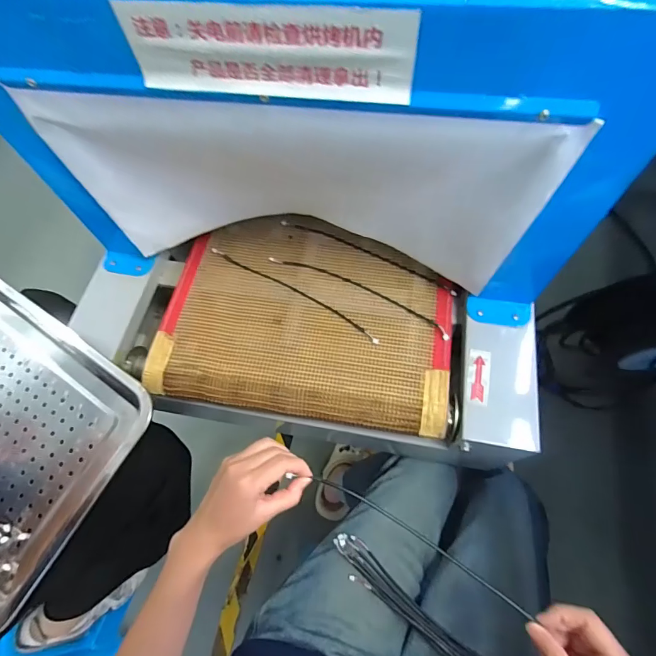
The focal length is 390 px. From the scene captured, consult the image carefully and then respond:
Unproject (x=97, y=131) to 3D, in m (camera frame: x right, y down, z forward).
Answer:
(-0.241, -0.206, 0.409)

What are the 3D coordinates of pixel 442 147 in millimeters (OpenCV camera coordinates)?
(111, -176, 381)

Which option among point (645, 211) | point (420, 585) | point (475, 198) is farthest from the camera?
point (645, 211)

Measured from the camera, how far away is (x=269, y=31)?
0.910 ft

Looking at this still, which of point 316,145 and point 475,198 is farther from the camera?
point 316,145

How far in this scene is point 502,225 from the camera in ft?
1.33

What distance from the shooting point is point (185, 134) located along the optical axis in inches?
17.12

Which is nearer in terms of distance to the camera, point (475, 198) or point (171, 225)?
point (475, 198)

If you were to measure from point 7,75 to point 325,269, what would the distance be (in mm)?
384

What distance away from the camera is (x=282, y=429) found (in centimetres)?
105.4

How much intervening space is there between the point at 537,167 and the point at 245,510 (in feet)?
1.28

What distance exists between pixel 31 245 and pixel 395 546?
202.3cm

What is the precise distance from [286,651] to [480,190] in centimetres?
51.7

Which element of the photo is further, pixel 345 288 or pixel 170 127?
pixel 345 288

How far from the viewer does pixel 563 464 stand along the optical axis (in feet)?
3.26

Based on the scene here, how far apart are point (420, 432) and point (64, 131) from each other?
1.673 feet

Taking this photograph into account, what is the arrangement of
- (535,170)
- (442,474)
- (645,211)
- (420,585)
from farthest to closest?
(645,211), (442,474), (420,585), (535,170)

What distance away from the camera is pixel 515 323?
1.650 feet

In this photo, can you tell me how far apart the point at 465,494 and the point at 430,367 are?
0.28m

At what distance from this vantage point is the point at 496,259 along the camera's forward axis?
44.3cm

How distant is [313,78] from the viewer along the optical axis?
301mm

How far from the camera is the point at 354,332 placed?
0.52 m

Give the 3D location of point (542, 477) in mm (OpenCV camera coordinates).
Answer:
(559, 390, 1020)
